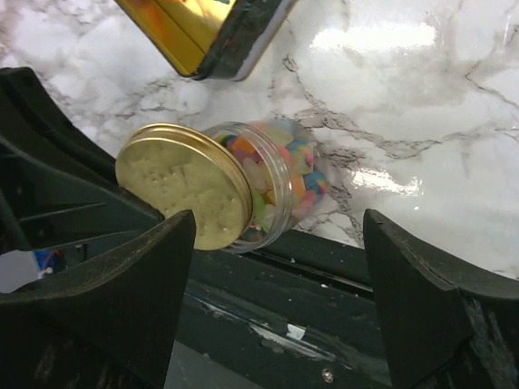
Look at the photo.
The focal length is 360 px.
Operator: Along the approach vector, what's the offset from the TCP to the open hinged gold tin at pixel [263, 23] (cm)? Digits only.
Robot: 15.2
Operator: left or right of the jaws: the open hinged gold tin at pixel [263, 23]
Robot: left
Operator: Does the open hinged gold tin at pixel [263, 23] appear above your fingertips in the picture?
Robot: yes
